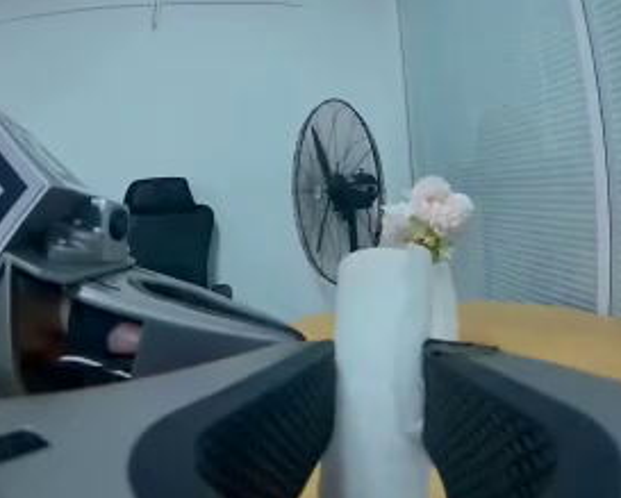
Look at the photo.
**Work out whether pixel (615, 180) or the white cylinder at (383, 344) is the more distant one. Tell me briefly.**
Looks like pixel (615, 180).

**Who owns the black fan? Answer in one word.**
Unknown

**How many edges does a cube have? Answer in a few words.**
12 edges

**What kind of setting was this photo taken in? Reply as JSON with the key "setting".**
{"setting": "indoor room"}

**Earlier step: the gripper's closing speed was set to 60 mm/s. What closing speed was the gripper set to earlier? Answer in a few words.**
60 mm/s

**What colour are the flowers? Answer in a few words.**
Pale pink

